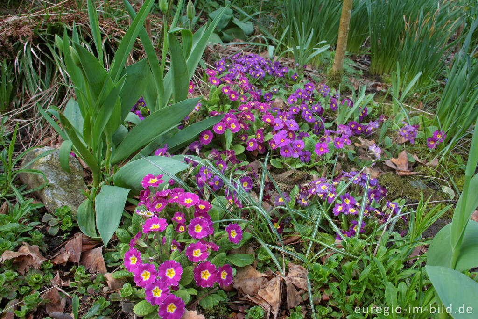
Between the fallen leaf @ (x=400, y=164) and the gray rock, which is nearer the lens?
Answer: The gray rock
what depth is the broad green leaf @ (x=153, y=127) at
Answer: 83.1 cm
Compare the spot at (x=230, y=199) with the clump of primroses @ (x=276, y=112): which one is closer to the camera?
Answer: The spot at (x=230, y=199)
Is the spot at (x=470, y=242) or the spot at (x=174, y=246) the nearer one?
Answer: The spot at (x=470, y=242)
Give an estimate of the distance between the fallen leaf @ (x=400, y=164) and the broad green leaf @ (x=153, y=127).
Answer: 61.0 cm
Give me the depth of the spot at (x=419, y=41).
Answer: 121.0 cm
